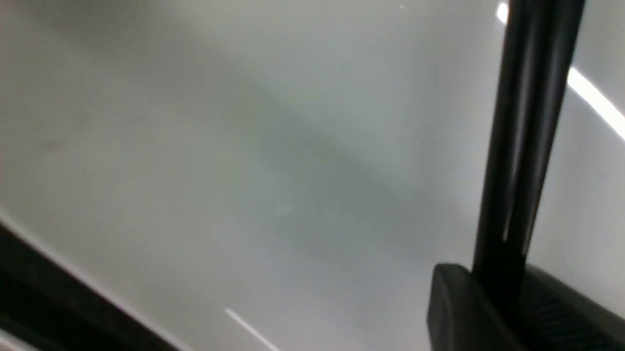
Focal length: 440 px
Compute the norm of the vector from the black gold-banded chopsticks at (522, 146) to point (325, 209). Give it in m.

0.06 metres

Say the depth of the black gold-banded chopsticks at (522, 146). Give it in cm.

12 centimetres

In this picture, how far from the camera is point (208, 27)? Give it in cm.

11 centimetres

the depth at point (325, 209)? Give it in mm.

138 millimetres

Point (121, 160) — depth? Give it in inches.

5 inches

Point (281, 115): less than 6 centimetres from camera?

no

